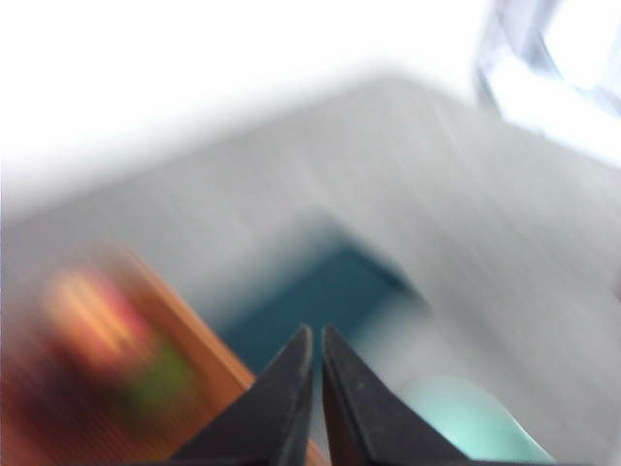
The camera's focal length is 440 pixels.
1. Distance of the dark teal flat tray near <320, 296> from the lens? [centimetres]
58.2 centimetres
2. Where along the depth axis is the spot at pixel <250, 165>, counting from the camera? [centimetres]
81.0 centimetres
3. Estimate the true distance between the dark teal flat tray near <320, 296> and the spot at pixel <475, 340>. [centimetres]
20.1 centimetres
